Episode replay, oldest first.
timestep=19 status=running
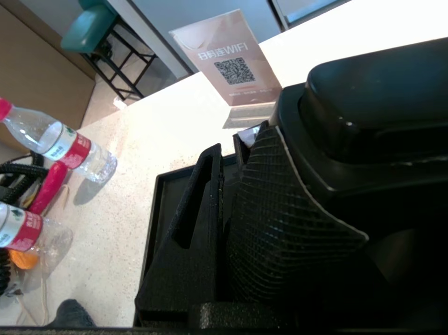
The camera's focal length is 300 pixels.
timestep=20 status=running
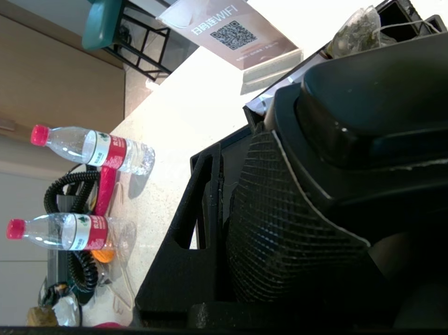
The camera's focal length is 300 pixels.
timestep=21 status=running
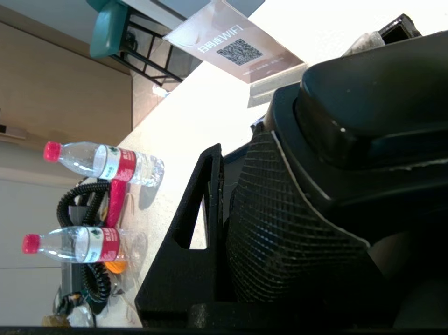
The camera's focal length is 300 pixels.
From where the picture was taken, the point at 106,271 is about 64 centimetres away.
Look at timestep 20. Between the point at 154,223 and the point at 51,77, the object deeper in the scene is the point at 51,77.
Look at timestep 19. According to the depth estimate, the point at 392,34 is 40 centimetres from the camera.
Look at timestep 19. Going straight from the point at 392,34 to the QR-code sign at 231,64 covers 22 centimetres.
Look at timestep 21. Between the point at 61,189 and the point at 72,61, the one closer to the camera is the point at 61,189.
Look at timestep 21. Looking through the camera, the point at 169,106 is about 65 centimetres away.
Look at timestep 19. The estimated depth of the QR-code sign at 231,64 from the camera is 39 centimetres.
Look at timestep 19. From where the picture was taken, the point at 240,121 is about 46 centimetres away.
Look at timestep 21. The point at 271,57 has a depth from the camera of 39 centimetres.
